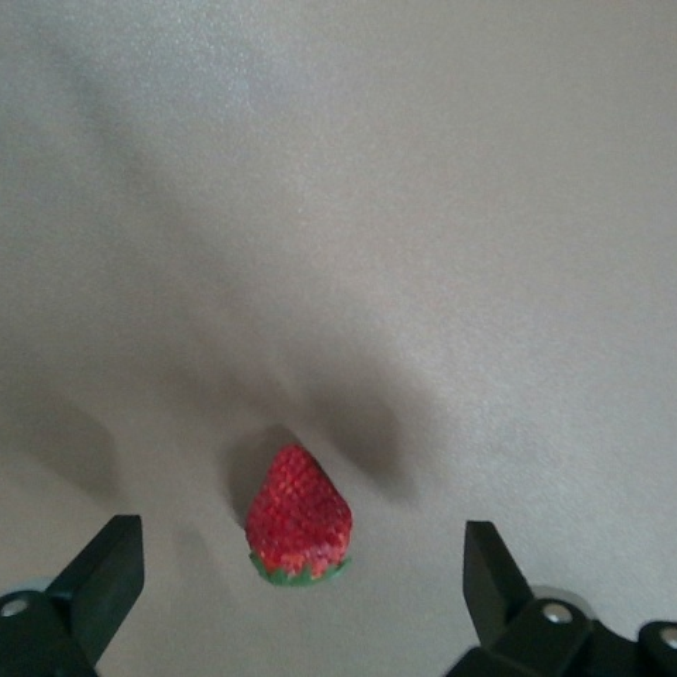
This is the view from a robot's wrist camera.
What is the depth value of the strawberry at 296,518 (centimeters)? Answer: 15.4
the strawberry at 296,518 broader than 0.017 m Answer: yes
